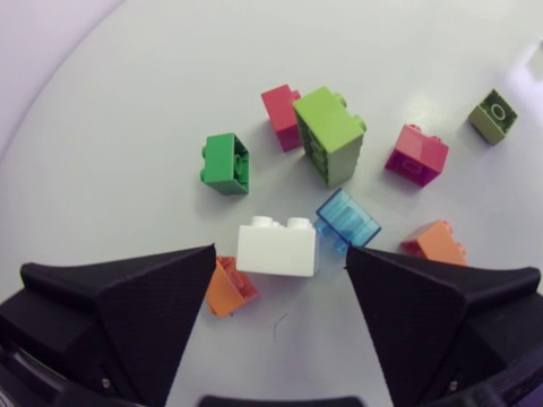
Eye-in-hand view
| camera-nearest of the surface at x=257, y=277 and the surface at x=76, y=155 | the surface at x=257, y=277 |
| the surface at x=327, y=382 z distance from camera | 13.7 centimeters |
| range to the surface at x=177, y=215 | 18.4 centimeters |
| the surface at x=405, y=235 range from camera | 14.6 centimeters |
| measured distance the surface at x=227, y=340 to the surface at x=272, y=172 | 12.1 centimeters |
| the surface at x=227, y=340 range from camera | 15.8 centimeters |
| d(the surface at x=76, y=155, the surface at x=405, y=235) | 33.2 centimeters |
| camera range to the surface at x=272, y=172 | 17.4 centimeters |
